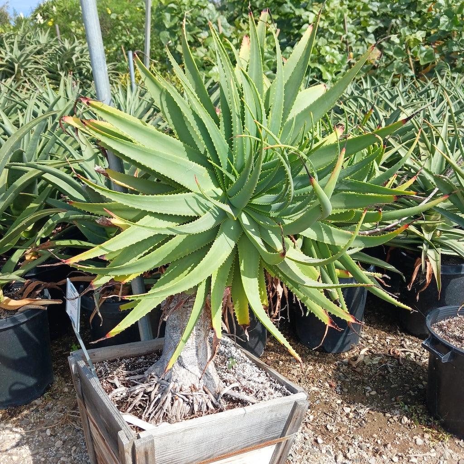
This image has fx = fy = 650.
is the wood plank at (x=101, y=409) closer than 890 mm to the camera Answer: No
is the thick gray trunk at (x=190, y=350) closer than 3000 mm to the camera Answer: Yes
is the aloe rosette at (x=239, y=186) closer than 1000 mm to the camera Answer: No
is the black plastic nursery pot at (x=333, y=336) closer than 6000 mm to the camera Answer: Yes
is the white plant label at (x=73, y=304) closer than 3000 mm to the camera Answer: Yes
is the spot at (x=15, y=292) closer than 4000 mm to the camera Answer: Yes
